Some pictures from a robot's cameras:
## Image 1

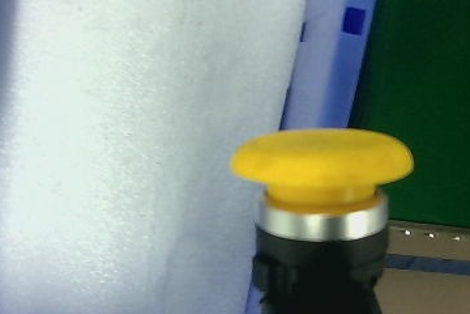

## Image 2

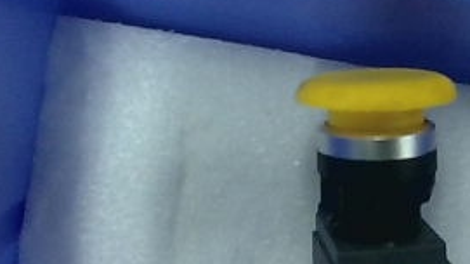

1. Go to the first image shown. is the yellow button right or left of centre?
right
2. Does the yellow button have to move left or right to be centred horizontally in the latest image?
left
